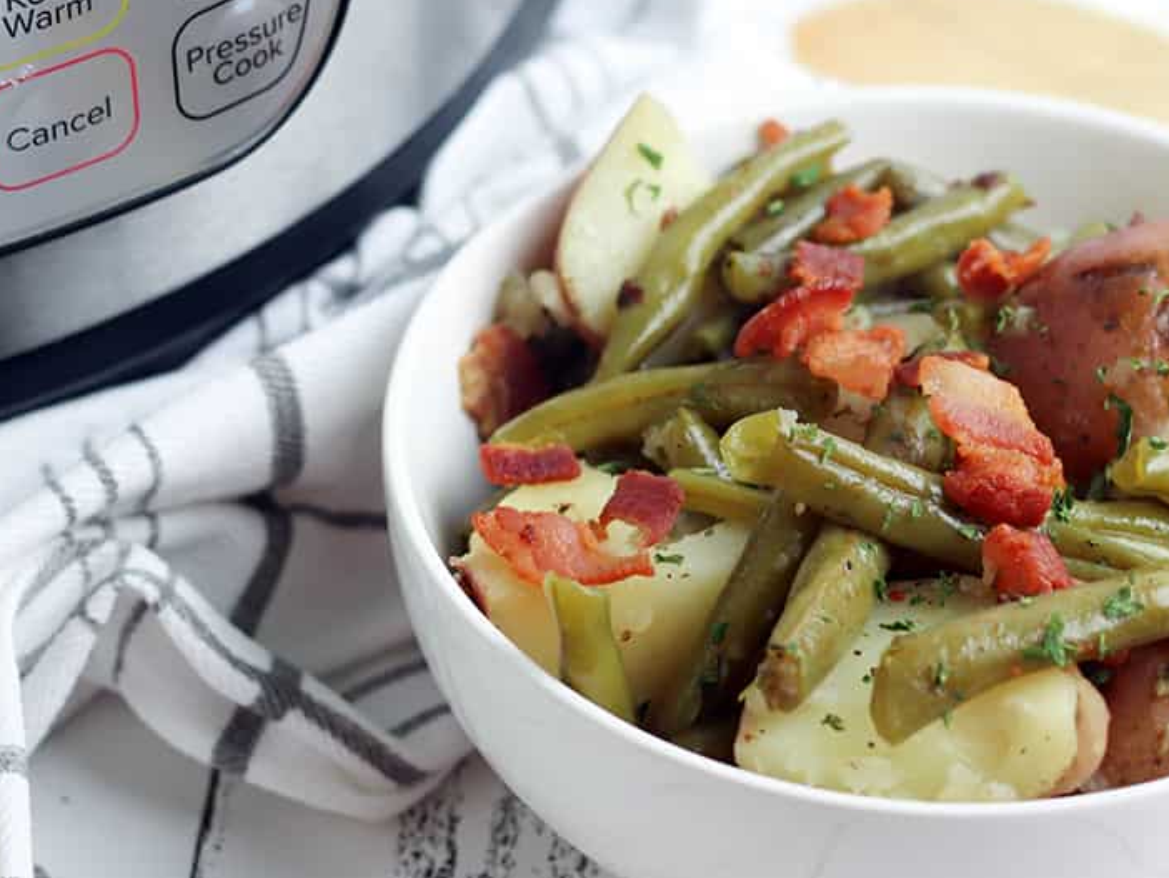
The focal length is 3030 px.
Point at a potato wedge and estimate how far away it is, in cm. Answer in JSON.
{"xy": [941, 752], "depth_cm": 40.5}
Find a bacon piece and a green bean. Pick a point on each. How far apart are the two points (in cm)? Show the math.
Bacon piece: at (555, 547), depth: about 42.6 cm
Green bean: at (1101, 622), depth: about 40.8 cm
Gap across the image: about 7.5 cm
Depth gap = 42.6 - 40.8 = 1.8 cm
Straight-line distance = sqrt(gap across the image^2 + depth gap^2) = sqrt(7.5^2 + 1.8^2) = 7.7 cm
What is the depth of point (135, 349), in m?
0.495
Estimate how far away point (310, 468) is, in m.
0.505
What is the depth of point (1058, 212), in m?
0.525
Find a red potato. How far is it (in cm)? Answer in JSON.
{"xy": [1138, 329], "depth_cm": 44.4}
